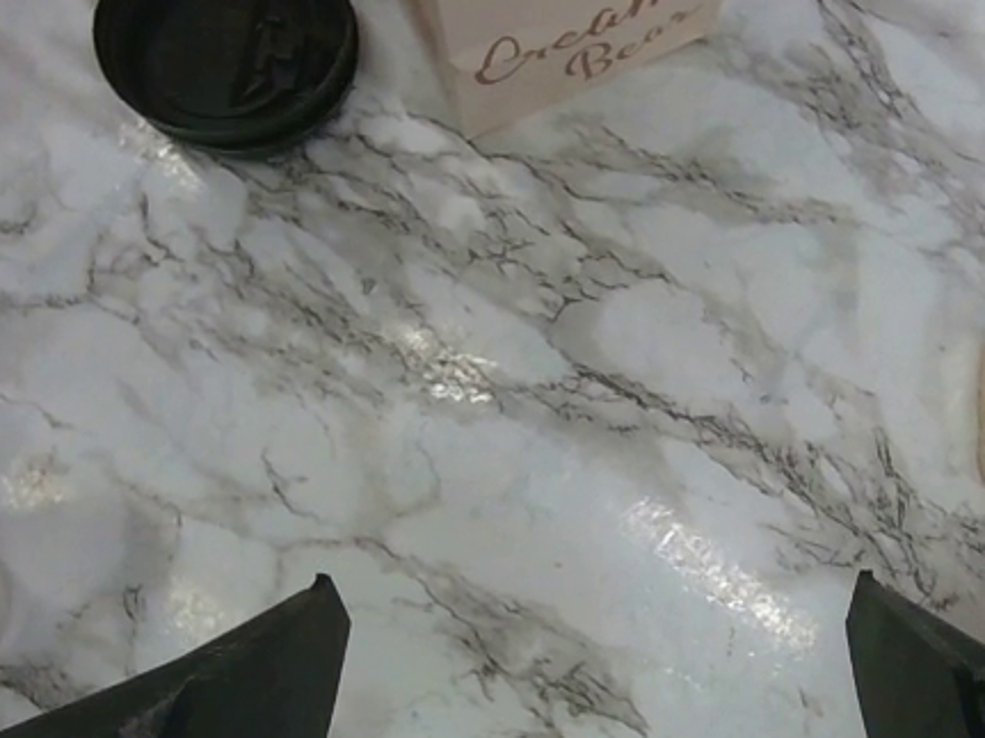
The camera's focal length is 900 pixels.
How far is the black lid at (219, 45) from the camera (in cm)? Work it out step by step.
Real size: about 9.3 cm
Edges: (97, 45), (357, 45)
Size in the image = 357 - 97 = 260 px
Distance = focal length * real size / size in the image = 900 * 9.3 / 260 = 32.2 cm
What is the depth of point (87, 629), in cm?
33.9
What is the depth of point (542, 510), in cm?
35.7
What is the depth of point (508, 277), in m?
0.36
